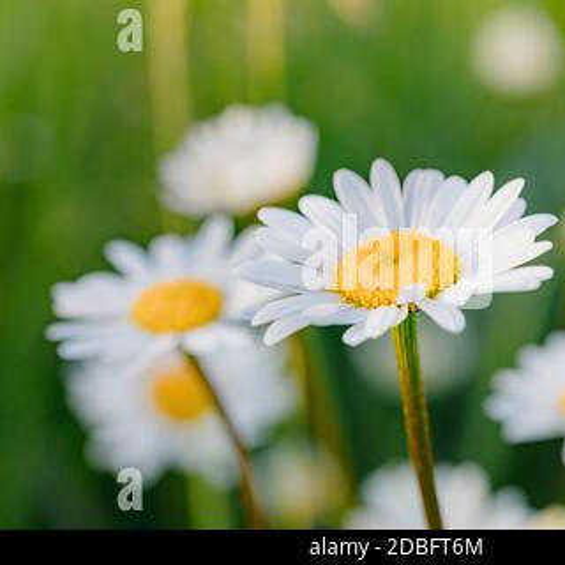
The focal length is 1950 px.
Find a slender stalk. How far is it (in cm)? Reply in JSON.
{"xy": [415, 415], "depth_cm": 26.7}
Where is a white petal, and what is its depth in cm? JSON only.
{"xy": [288, 306], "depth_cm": 26.3}
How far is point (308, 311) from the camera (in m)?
0.261
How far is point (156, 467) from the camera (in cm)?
38.1
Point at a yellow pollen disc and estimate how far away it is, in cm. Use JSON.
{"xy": [394, 269], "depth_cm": 27.0}
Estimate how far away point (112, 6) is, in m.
0.384
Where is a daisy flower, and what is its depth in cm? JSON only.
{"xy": [396, 269], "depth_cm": 27.0}
